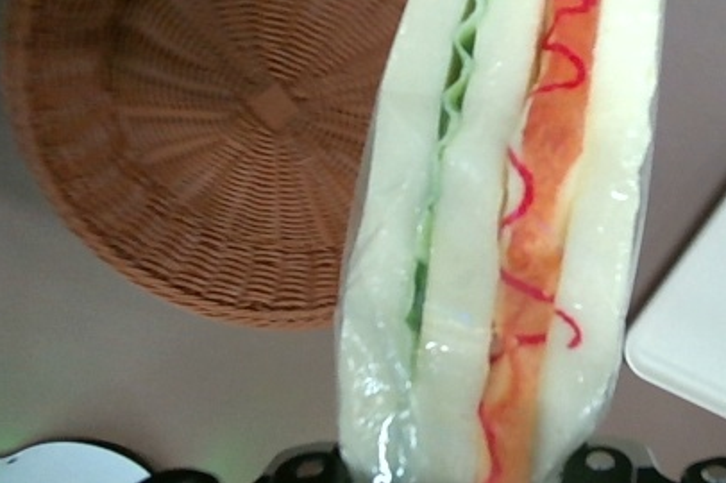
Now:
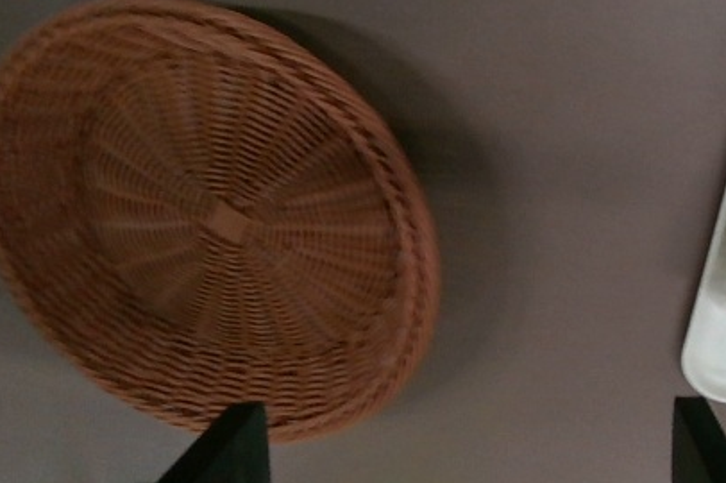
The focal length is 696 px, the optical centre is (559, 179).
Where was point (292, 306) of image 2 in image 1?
[299, 202]
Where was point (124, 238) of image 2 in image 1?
[144, 86]
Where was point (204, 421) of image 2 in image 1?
[174, 287]
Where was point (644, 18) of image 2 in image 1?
[707, 61]
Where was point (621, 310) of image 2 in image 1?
hidden
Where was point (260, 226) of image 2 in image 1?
[304, 119]
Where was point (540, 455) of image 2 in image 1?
hidden
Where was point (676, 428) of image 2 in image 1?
on the gripper
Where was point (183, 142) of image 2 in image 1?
[261, 17]
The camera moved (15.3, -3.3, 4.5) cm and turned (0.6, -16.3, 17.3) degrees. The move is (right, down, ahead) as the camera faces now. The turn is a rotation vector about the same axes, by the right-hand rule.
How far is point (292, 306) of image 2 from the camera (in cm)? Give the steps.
Match in image 1: (299, 202)
Lens distortion: small
Without the rotation = (299, 202) rotated by (-0.6, 16.3, -17.3) degrees = (523, 251)
Shift in x = 523 − 292 = 231 px
Pixels from centre = 523 − 559 = -36 px
Depth = (focal length × move right − pixels from centre × move ahead) / shift = (696 × 15.3 − (-36) × 4.5) / 231 = (10648.8 − (-162)) / 231 = 10810.8 / 231 = 46.8 cm
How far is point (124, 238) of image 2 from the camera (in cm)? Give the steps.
Match in image 1: (144, 86)
Lens distortion: small
Without the rotation = (144, 86) rotated by (-0.6, 16.3, -17.3) degrees = (370, 189)
Shift in x = 370 − 124 = 246 px
Pixels from centre = 370 − 559 = -189 px
Depth = (focal length × move right − pixels from centre × move ahead) / shift = (696 × 15.3 − (-189) × 4.5) / 246 = (10648.8 − (-850.5)) / 246 = 11499.3 / 246 = 46.7 cm
